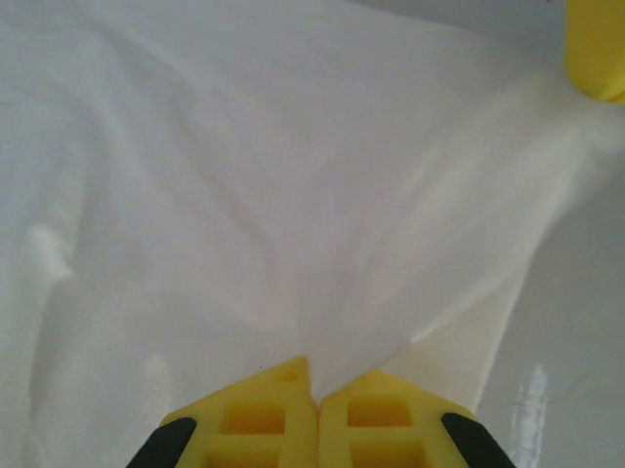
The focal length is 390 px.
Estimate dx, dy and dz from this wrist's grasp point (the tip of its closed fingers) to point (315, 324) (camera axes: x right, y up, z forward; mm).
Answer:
(-1, 3, 39)

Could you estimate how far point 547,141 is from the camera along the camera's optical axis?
0.555ft

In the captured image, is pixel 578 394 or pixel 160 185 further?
pixel 160 185

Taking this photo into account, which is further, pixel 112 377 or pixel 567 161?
pixel 567 161

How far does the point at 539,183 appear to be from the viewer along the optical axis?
0.160 meters

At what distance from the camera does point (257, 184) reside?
16.0 centimetres

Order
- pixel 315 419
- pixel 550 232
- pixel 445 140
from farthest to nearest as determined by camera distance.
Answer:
1. pixel 445 140
2. pixel 550 232
3. pixel 315 419

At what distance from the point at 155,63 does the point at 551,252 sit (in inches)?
8.10

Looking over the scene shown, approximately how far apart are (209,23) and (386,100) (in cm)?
11.3

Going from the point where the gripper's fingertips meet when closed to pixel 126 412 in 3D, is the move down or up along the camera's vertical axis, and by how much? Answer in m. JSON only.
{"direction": "down", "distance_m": 0.022}

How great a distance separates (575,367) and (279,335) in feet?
0.325

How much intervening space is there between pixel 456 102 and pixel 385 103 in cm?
3.4

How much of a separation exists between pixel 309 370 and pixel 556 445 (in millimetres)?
89

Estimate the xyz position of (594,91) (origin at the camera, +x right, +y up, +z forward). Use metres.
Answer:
(0.075, 0.038, 0.101)

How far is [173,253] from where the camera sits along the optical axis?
0.477ft

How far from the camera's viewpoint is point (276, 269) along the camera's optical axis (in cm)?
14.2

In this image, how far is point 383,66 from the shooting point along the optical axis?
7.73 inches

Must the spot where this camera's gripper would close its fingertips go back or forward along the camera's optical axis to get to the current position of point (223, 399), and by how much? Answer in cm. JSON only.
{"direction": "back", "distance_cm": 2.3}

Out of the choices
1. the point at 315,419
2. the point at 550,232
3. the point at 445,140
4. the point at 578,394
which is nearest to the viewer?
the point at 315,419

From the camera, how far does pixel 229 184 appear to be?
6.31 inches

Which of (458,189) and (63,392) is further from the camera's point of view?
(458,189)

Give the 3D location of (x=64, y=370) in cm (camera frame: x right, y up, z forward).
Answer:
(-8.2, -4.5, 12.6)

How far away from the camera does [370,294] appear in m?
0.138

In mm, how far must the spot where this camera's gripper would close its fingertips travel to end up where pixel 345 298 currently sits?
47

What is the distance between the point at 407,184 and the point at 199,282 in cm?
9.2

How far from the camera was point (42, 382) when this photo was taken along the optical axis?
12.4 cm

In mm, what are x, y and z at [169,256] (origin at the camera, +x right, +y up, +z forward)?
(-54, -9, 145)
